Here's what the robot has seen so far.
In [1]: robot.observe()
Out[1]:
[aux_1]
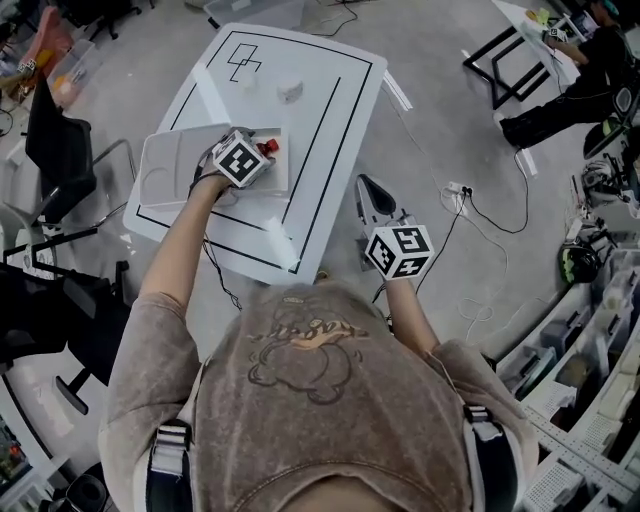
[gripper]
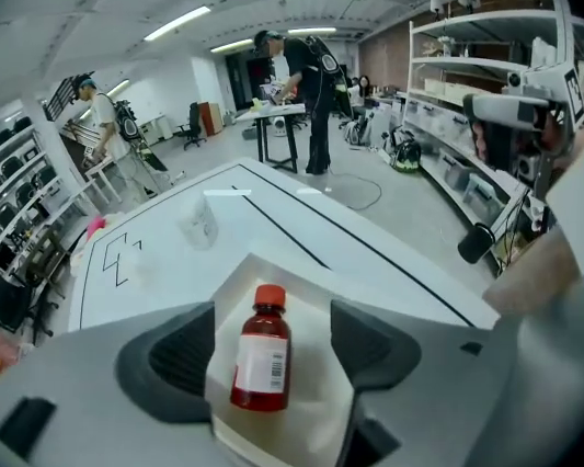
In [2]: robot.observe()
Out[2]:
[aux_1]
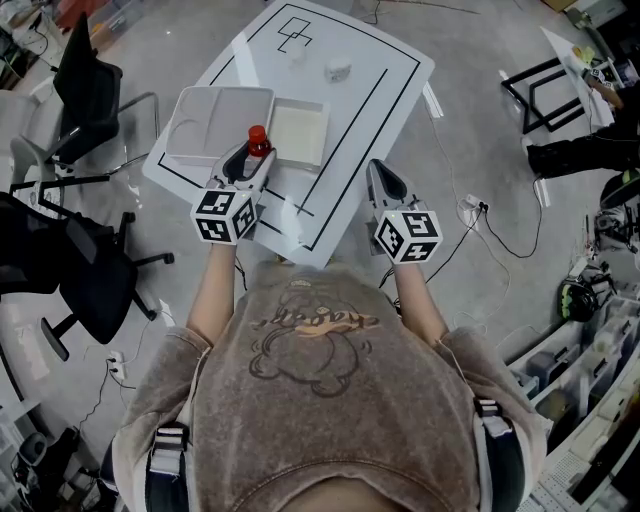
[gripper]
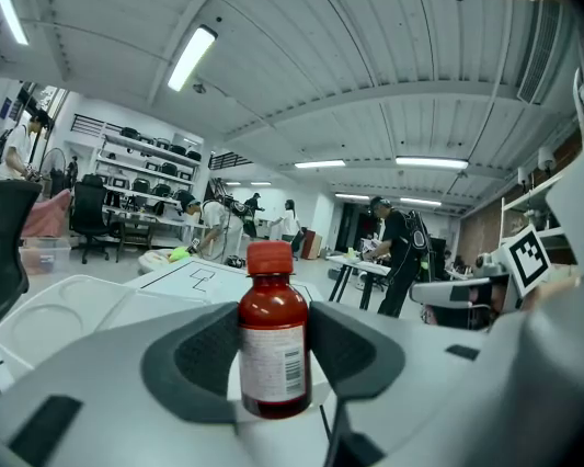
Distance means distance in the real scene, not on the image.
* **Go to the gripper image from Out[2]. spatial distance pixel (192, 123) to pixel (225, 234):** 2.792 m
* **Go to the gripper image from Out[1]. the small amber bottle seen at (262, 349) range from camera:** 0.108 m
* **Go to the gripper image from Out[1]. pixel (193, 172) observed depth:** 2.312 m
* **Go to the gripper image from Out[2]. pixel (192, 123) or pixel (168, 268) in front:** pixel (168, 268)
